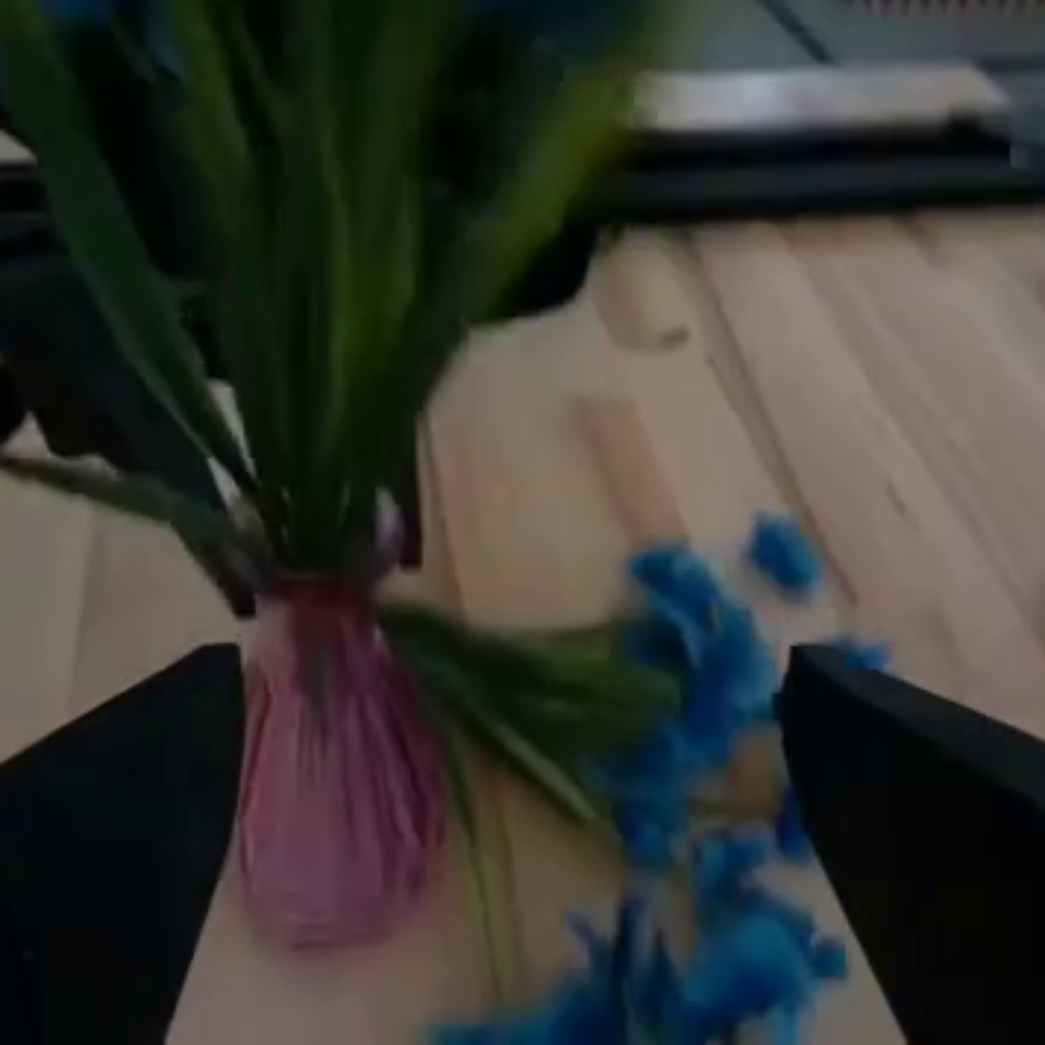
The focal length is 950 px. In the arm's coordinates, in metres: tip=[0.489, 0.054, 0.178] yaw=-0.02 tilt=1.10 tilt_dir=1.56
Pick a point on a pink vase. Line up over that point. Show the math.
Pink vase: at (359, 870)
Spot straight below the gripper: below the image
Gap right in the image ≈ -0.033 m
Gap up in the image ≈ 0.044 m
Image right, in the arm's axes = (cos(yaw), sin(yaw)) = (cos(-0.02), sin(-0.02)) = (1.000, -0.020)
Image up, in the arm's axes = (-sin(yaw), cos(yaw)) = (0.020, 1.000)
Move = gap right × image right + gap up × image up = -0.033 × (1.000, -0.020) + 0.044 × (0.020, 1.000) = (-0.032, 0.045) m
New position = tip + move = (0.489, 0.054) + (-0.032, 0.045) = (0.457, 0.099) m
Length of the move = √((-0.032)² + 0.045²) = 0.055 m
Already lined up (within 0.02 m)? 0.055 ≥ 0.02, so no
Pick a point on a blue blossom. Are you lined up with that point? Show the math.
Blue blossom: at (785, 556)
Spot straight below the gripper: below the image
Gap right in the image ≈ 0.116 m
Gap up in the image ≈ 0.168 m
Image right, in the arm's axes = (cos(yaw), sin(yaw)) = (cos(-0.02), sin(-0.02)) = (1.000, -0.020)
Image up, in the arm's axes = (-sin(yaw), cos(yaw)) = (0.020, 1.000)
Move = gap right × image right + gap up × image up = 0.116 × (1.000, -0.020) + 0.168 × (0.020, 1.000) = (0.119, 0.166) m
New position = tip + move = (0.489, 0.054) + (0.119, 0.166) = (0.608, 0.220) m
Length of the move = √(0.119² + 0.166²) = 0.204 m
Lined up (within 0.02 m)? 0.204 ≥ 0.02, so no
